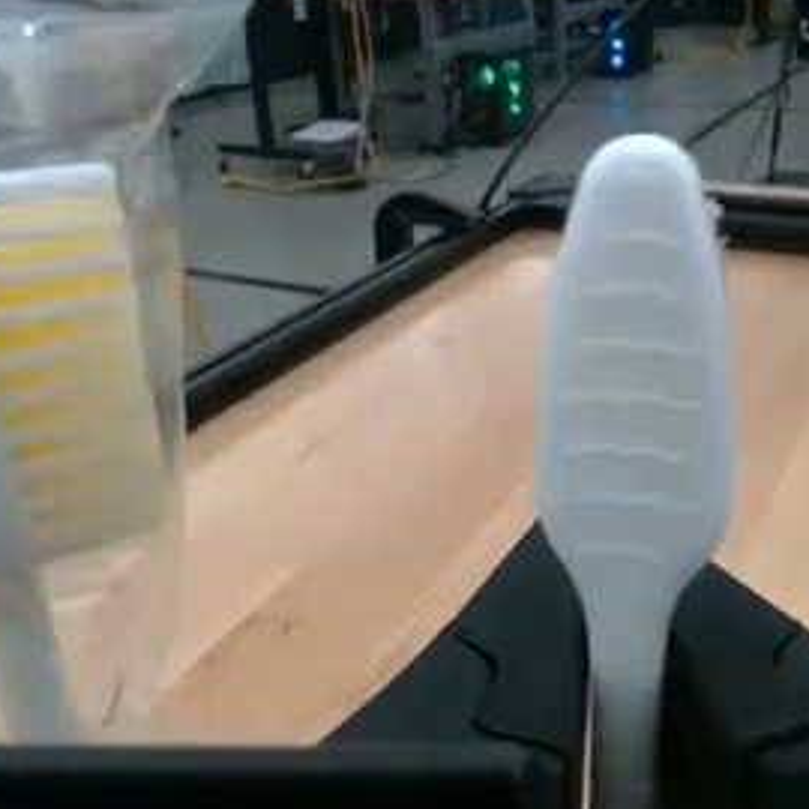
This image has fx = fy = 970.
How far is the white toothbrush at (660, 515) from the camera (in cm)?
7.8
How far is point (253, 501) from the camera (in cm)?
38.9
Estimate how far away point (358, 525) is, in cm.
37.2
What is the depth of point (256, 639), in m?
0.313
